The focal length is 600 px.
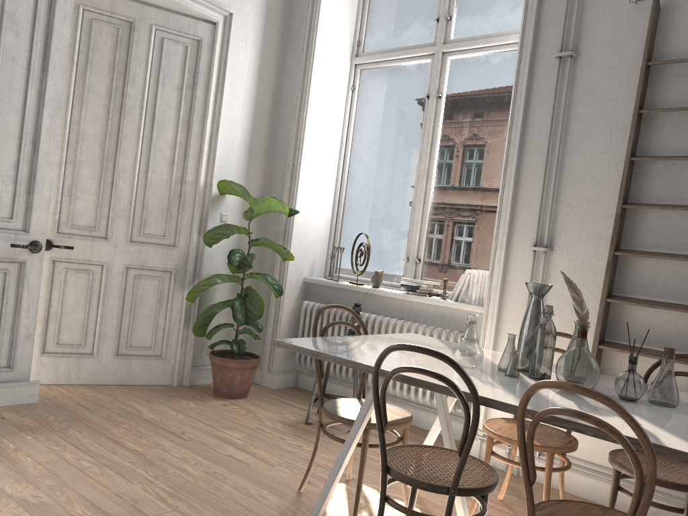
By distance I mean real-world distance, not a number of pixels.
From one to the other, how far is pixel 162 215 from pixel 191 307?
2.44ft

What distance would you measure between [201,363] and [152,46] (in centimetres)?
246

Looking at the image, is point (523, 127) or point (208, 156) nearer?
point (523, 127)

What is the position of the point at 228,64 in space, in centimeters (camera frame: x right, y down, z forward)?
(-91, -156, 469)

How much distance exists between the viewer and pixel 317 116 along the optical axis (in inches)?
197

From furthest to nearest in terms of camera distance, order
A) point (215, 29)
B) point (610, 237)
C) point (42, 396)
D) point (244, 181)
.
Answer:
point (244, 181) > point (215, 29) > point (42, 396) > point (610, 237)

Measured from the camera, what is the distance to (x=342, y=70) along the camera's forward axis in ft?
17.0

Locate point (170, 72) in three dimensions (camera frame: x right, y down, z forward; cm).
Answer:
(-130, -143, 447)

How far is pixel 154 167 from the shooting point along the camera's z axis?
4.46 m

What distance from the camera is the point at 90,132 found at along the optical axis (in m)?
4.25

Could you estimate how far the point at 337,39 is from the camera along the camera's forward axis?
508cm

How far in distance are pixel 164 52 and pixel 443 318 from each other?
2843 mm

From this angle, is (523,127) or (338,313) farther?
(338,313)

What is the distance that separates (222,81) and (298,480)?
3.05m

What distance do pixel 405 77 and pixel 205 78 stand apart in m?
1.61

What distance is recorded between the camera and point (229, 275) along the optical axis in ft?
14.7

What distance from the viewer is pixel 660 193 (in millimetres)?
3182

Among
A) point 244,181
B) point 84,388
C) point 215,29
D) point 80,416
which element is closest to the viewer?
point 80,416

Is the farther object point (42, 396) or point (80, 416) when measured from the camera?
point (42, 396)

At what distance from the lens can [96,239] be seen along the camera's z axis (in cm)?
429

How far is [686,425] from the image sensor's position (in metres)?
1.89

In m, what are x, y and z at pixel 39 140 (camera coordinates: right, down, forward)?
(-1.88, -0.76, 3.68)

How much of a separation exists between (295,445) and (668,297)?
7.36ft
